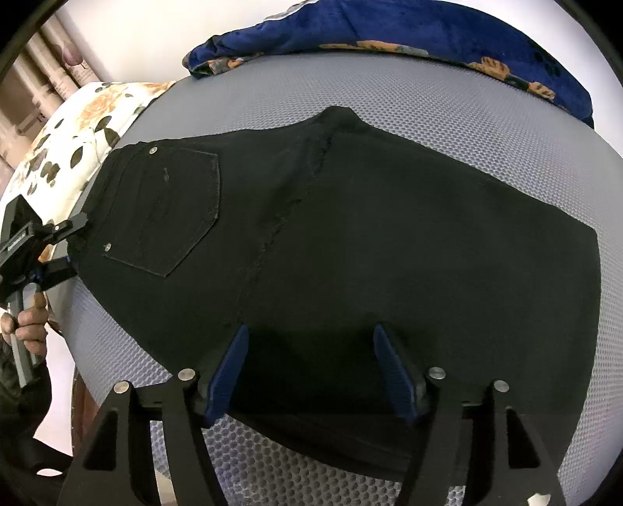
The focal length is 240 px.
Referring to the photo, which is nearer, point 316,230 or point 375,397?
point 375,397

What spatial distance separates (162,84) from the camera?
0.40 m

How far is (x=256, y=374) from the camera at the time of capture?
12.1 centimetres

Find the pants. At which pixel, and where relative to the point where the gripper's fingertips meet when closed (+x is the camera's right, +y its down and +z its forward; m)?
(351,241), offset (0.023, -0.049, 0.008)

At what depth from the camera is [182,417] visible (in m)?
0.05

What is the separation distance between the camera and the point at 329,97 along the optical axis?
22.2 centimetres

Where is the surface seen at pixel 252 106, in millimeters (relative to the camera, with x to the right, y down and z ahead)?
(-71, -195, 247)

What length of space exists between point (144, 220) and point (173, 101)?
0.35 meters

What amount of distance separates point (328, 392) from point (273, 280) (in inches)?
2.75

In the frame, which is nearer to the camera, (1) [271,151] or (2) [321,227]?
(2) [321,227]

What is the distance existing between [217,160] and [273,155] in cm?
5.4

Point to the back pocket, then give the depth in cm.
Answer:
(171, 210), 18.1 cm

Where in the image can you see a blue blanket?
[389, 27]

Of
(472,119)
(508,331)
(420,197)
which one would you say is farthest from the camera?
(472,119)

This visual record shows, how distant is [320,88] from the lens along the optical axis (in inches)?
9.22

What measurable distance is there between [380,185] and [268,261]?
0.292ft

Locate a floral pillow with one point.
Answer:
(78, 128)

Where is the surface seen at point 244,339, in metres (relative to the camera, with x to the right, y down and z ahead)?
(-0.031, 0.036, 0.108)

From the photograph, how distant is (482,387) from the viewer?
62mm

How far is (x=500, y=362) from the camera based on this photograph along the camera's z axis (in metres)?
0.09

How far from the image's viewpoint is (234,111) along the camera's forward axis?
0.826 feet
